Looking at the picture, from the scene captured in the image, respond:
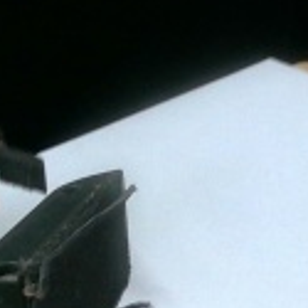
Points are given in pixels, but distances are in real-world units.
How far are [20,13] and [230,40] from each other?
56.8 centimetres

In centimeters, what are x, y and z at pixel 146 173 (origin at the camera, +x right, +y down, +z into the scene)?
(-0.5, 2.1, 57.7)

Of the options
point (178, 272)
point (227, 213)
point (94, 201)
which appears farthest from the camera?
point (227, 213)

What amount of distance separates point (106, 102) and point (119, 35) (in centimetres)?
16.2

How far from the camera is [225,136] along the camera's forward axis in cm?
60.4

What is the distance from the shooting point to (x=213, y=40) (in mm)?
1475

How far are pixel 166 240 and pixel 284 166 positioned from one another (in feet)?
0.477

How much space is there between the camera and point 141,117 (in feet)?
2.297

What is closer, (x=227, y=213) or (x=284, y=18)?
(x=227, y=213)

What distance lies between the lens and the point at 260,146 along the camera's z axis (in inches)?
22.36

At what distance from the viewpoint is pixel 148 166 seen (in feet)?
1.935

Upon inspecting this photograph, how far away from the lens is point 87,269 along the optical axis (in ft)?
0.273

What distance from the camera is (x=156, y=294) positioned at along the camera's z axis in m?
0.416

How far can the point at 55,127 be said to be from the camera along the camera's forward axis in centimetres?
132.1

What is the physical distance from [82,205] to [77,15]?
1.226 meters

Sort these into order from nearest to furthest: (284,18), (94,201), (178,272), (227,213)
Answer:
(94,201), (178,272), (227,213), (284,18)

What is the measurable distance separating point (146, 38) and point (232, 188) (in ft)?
2.999

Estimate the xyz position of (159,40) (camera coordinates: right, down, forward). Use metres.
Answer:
(0.019, -0.284, 1.388)

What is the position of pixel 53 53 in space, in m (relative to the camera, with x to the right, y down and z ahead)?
(-0.212, -0.221, 1.266)

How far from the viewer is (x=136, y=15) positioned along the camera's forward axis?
1.335m

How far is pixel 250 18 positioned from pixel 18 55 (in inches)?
25.30
